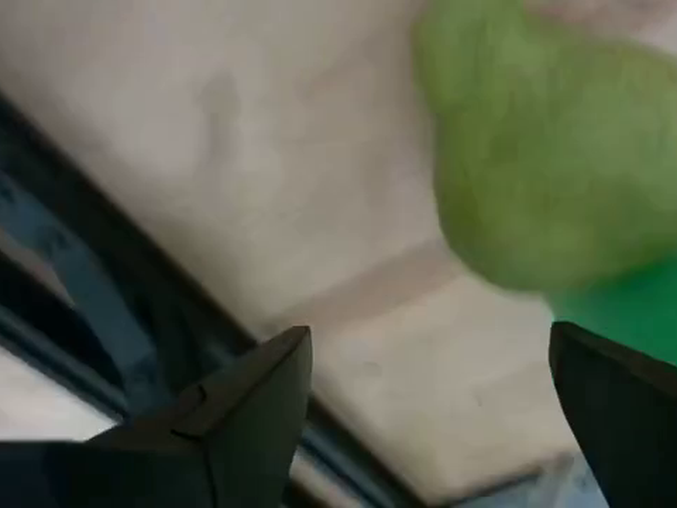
Who's closer to the camera, the point at (490, 147) or the point at (622, 453)?
A: the point at (490, 147)
B: the point at (622, 453)
Answer: B
Does the point at (205, 220) lie farther from the camera than the point at (505, 222)?
A: No
B: Yes
Answer: B
distance camera the point at (313, 431)
A: 0.222 m
B: 0.451 m
C: 0.316 m
Answer: A
Tell me the distance from the camera to the point at (38, 431).
A: 0.223 m
B: 0.463 m
Answer: A
Can you tell how far the point at (600, 188) is from the camera?
A: 0.065 m
B: 0.170 m
C: 0.105 m
Answer: C
